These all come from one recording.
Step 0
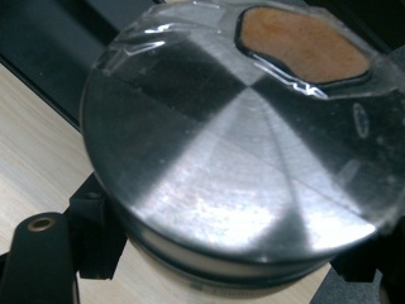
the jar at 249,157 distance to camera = 6.4 centimeters
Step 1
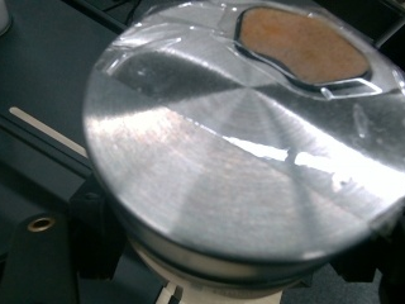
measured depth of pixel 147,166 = 6.0 centimeters
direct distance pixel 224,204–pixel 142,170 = 1.9 centimeters
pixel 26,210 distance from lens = 44.2 centimeters
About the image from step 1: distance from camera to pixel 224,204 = 5.8 centimeters
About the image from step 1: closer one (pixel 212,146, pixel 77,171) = pixel 212,146
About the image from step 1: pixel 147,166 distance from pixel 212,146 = 1.5 centimeters
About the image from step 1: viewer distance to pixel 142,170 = 6.0 centimeters
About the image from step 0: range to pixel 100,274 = 7.7 centimeters
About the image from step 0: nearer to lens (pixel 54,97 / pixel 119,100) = pixel 119,100
